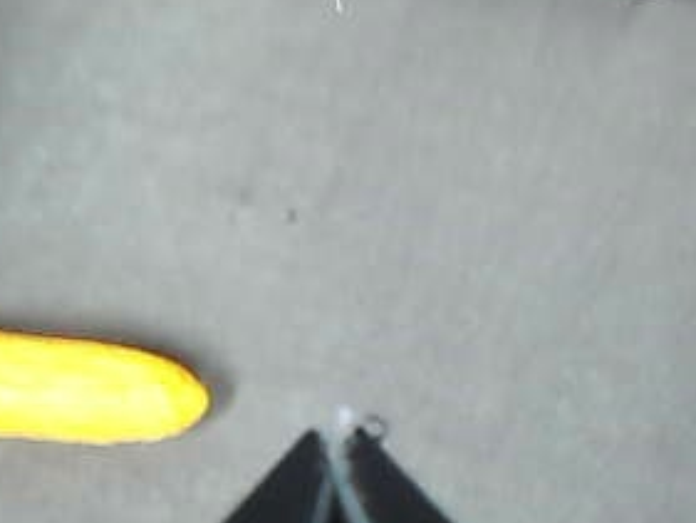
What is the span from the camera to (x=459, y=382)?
47.2 centimetres

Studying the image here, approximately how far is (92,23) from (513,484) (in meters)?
0.30

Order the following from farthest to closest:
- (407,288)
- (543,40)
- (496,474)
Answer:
(543,40)
(407,288)
(496,474)

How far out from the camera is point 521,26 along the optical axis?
1.736ft

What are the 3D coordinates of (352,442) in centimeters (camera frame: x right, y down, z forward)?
(0.1, 2.1, 12.8)

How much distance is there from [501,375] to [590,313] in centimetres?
4.7

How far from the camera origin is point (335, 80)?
527 mm

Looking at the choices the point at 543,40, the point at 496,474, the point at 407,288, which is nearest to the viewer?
the point at 496,474

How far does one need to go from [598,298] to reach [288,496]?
0.39m

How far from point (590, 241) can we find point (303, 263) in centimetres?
12.7

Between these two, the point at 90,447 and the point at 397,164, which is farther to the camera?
the point at 397,164

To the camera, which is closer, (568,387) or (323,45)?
(568,387)

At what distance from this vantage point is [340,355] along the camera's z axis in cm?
48.1

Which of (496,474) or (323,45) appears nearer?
(496,474)

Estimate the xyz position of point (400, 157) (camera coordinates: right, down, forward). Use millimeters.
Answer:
(24, -48, 511)

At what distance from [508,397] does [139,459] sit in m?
0.16

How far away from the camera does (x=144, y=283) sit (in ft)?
1.64

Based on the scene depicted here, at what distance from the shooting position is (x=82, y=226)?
51.2 cm

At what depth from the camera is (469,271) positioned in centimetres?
48.9

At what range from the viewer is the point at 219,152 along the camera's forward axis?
0.52 meters

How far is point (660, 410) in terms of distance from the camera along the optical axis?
18.16 inches

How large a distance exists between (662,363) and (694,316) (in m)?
0.03

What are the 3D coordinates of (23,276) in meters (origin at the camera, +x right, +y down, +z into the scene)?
(-0.147, 0.007, 0.506)
